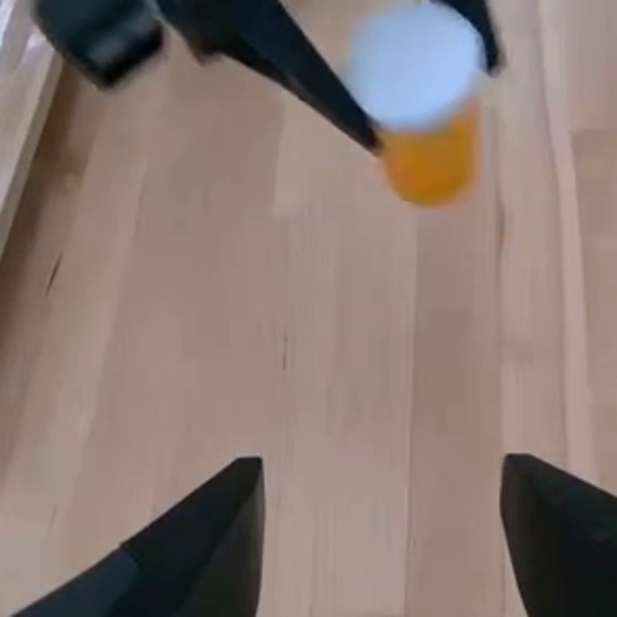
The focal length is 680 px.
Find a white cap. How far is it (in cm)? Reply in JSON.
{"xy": [418, 49], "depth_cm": 22.4}
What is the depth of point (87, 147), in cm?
49.3
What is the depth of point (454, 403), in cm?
37.0
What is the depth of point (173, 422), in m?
0.395
